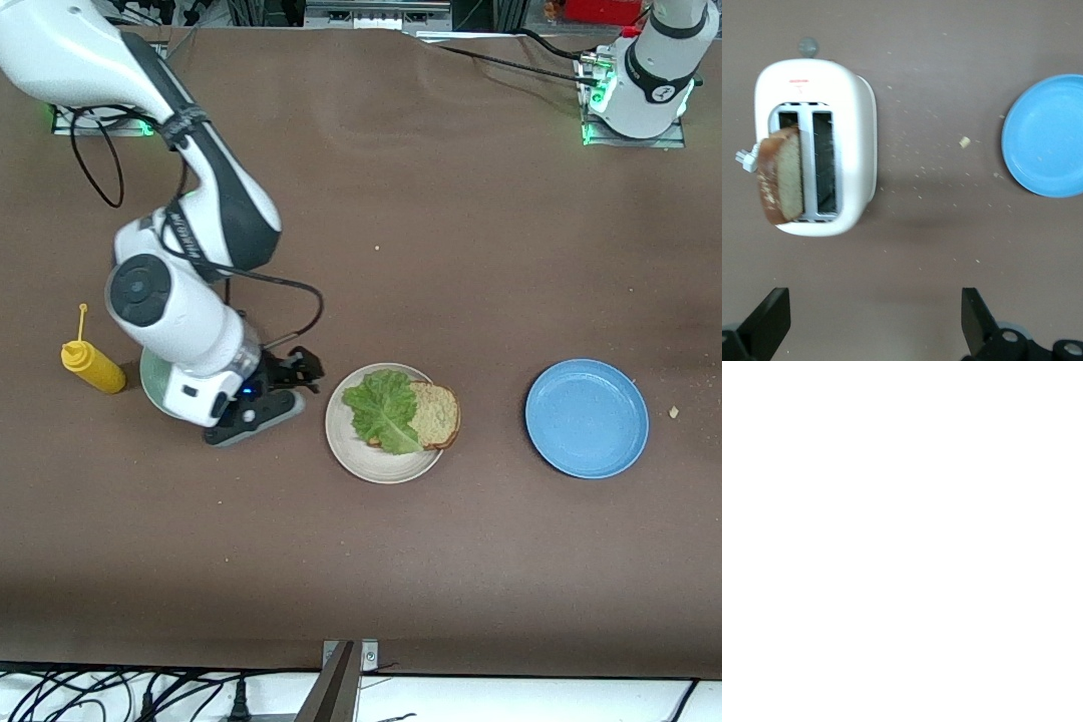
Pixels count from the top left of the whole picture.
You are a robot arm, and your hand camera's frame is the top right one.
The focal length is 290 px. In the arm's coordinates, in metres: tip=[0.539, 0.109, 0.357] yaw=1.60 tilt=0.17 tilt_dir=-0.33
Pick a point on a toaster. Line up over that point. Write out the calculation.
Toaster: at (856, 150)
Where the gripper would land: (901, 169)
Offset right in the picture: about -0.047 m
Offset up in the picture: about 0.053 m
Picture right, in the arm's axes = (cos(yaw), sin(yaw)) = (cos(1.60), sin(1.60)) = (-0.029, 1.000)
Picture up, in the arm's axes = (-sin(yaw), cos(yaw)) = (-1.000, -0.029)
Move = offset right * picture right + offset up * picture up = -0.047 * (-0.029, 1.000) + 0.053 * (-1.000, -0.029) = (-0.052, -0.049) m
New position = tip + move = (0.539, 0.109) + (-0.052, -0.049) = (0.487, 0.060) m
Length of the move = sqrt((-0.052)^2 + (-0.049)^2) = 0.071 m
Already lined up (within 0.02 m)? 0.071 >= 0.02, so no
